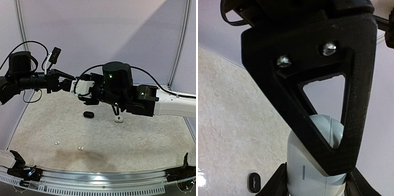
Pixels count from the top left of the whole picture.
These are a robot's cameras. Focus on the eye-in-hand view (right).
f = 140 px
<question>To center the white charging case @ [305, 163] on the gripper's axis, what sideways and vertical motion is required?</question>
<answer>Left by 0.006 m, up by 0.021 m.</answer>
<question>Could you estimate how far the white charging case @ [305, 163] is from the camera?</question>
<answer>0.074 m.</answer>
